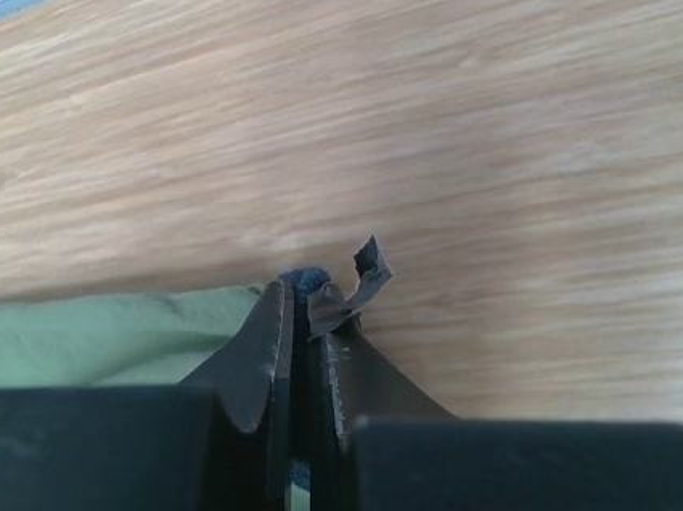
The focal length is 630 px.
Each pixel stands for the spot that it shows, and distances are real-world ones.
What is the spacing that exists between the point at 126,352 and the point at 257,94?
8.1 centimetres

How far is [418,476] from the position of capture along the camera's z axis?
3.2 centimetres

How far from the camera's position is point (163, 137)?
17.4 cm

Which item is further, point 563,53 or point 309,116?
point 309,116

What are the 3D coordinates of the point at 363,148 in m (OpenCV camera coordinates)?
(0.005, -0.026, 0.155)

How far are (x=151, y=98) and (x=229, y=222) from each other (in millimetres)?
43

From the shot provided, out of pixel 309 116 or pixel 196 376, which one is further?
pixel 309 116

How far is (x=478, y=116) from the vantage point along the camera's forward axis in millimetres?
145

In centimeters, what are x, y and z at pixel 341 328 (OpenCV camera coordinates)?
(0.0, 1.3, 11.4)

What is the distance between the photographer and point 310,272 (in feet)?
0.512

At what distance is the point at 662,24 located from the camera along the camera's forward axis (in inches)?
5.19

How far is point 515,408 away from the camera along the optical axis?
14.6 centimetres

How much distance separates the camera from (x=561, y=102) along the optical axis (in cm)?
13.9

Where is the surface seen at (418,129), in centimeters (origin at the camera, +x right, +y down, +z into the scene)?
(1.8, -3.0, 15.0)

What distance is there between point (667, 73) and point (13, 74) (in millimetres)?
183

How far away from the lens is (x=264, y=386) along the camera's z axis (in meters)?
0.086

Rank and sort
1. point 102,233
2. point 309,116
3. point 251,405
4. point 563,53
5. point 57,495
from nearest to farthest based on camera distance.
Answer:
1. point 57,495
2. point 251,405
3. point 563,53
4. point 309,116
5. point 102,233

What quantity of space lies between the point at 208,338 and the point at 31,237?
2.80 inches

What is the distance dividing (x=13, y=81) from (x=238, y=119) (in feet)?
0.271

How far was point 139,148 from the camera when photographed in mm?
177

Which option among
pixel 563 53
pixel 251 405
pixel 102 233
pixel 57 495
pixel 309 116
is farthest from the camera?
pixel 102 233

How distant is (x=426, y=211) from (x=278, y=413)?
8.5 centimetres

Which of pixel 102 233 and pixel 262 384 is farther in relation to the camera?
pixel 102 233
